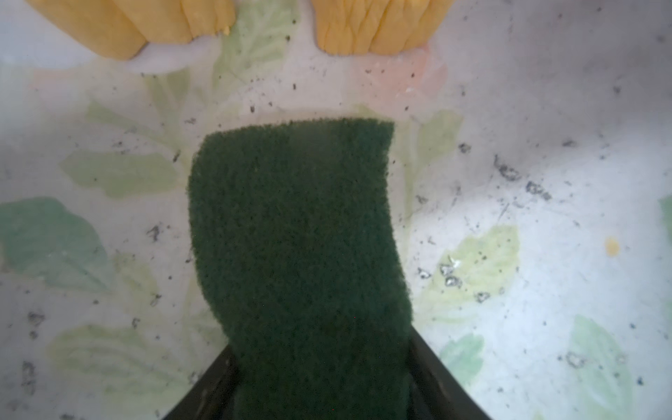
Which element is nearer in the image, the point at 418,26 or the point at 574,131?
the point at 418,26

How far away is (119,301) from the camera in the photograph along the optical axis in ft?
0.316

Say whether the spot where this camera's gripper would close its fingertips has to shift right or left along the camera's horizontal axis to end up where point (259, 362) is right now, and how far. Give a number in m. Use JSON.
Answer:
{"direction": "left", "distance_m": 0.022}

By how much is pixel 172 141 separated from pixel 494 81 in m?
0.145

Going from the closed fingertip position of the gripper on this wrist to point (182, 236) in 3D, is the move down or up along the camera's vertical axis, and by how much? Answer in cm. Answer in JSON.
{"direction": "up", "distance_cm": 3.8}

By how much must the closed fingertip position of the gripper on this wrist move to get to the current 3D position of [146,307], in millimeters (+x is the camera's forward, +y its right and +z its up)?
(3, -74, 11)

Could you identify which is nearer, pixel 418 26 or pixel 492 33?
pixel 418 26

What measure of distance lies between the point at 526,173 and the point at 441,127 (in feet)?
0.145

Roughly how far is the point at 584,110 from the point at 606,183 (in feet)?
0.111

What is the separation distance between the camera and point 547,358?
0.106 m

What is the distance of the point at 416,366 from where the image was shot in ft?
0.233

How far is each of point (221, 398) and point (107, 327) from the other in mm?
72

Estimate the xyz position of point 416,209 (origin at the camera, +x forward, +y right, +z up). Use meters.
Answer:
(0.105, 0.039, -0.003)

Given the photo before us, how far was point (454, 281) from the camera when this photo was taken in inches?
4.13

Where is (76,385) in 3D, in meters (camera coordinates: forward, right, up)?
(0.095, -0.101, -0.069)

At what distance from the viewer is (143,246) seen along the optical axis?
98 millimetres

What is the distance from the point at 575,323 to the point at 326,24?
0.536 ft

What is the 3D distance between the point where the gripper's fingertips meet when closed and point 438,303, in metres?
0.051

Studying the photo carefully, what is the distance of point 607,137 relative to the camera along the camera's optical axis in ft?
0.365

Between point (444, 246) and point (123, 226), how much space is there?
0.137 metres

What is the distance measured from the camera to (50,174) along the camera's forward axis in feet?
0.316

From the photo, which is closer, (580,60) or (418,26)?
(418,26)

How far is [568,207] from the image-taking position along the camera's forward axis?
0.358ft

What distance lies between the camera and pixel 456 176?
106 millimetres

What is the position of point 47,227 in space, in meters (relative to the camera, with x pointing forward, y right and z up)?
(0.096, -0.114, -0.010)
